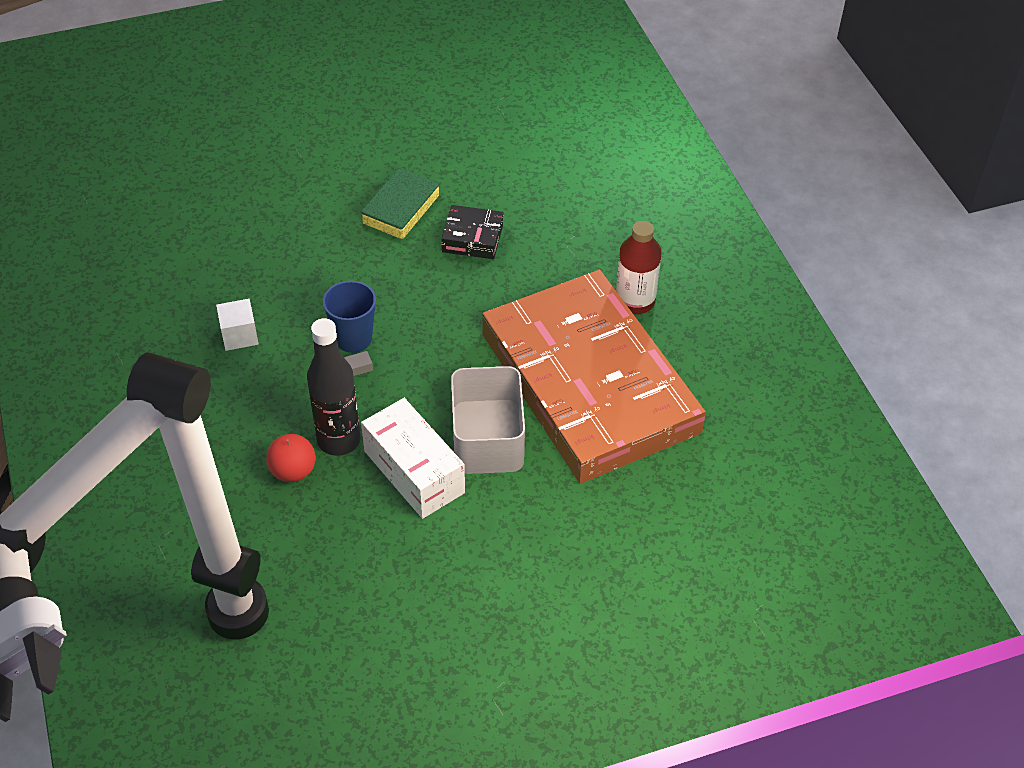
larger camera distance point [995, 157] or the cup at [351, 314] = point [995, 157]
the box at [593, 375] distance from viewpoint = 2.0 metres
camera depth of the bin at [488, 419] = 2.0 metres
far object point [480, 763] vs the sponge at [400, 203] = the sponge at [400, 203]
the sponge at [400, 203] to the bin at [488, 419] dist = 0.4 metres
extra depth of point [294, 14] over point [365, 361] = 0.5 metres
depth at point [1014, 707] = 1.7 metres
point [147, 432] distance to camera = 1.5 metres
